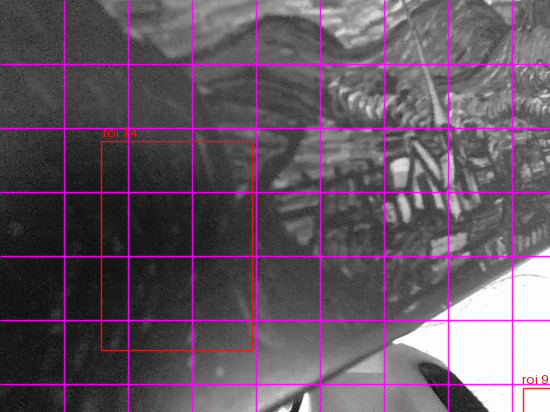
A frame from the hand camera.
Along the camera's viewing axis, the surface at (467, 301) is 0.17 m out.
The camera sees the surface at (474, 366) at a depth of 0.16 m.
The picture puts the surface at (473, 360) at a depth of 0.16 m.
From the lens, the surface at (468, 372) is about 0.16 m away.
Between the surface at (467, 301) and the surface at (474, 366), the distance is 0.03 m.
